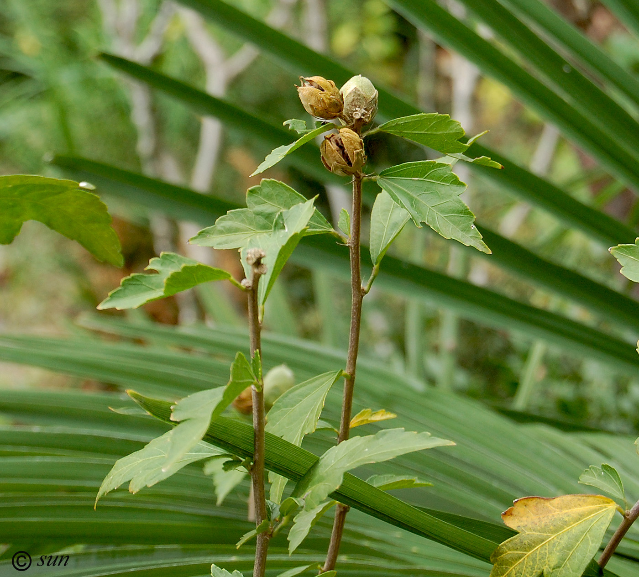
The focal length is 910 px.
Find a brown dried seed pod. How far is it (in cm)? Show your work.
Location: (343, 153)
Edges: (333, 134), (354, 174)
Size in the image = sqrt((354 - 333)^2 + (174 - 134)^2) = 45 px
True size: about 1.8 cm
Depth = focal length * true size / size in the image = 910 * 1.8 / 45 = 36.4 cm
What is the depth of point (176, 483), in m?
0.60
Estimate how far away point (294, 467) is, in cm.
36.8
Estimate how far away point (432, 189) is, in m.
0.39
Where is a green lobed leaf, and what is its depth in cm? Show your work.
Location: (358, 457)
Edges: (293, 490), (452, 441)
Size in the image = sqrt((452 - 293)^2 + (490 - 441)^2) = 166 px
True size: about 6.5 cm
Depth = focal length * true size / size in the image = 910 * 6.5 / 166 = 35.6 cm
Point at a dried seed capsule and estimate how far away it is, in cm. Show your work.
Location: (358, 102)
Edges: (357, 126), (359, 74)
Size in the image = sqrt((359 - 357)^2 + (126 - 74)^2) = 52 px
True size: about 2.2 cm
Depth = focal length * true size / size in the image = 910 * 2.2 / 52 = 38.5 cm
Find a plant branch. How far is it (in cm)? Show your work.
Location: (351, 354)
Edges: (332, 569), (360, 172)
Size in the image = sqrt((360 - 332)^2 + (569 - 172)^2) = 398 px
True size: about 16.9 cm
Depth = focal length * true size / size in the image = 910 * 16.9 / 398 = 38.6 cm
